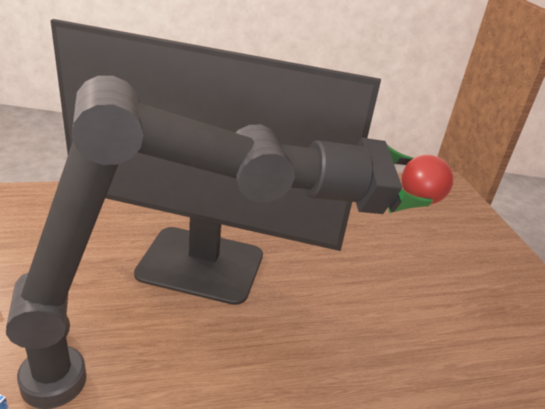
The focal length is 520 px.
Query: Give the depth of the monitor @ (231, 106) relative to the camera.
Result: 822 mm
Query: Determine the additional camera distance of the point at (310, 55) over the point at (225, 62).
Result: 1813 mm
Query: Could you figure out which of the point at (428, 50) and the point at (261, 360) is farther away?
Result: the point at (428, 50)
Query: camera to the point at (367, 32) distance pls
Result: 2512 mm
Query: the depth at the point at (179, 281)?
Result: 966 mm
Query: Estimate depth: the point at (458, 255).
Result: 1138 mm
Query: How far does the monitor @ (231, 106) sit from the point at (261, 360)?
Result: 412 mm
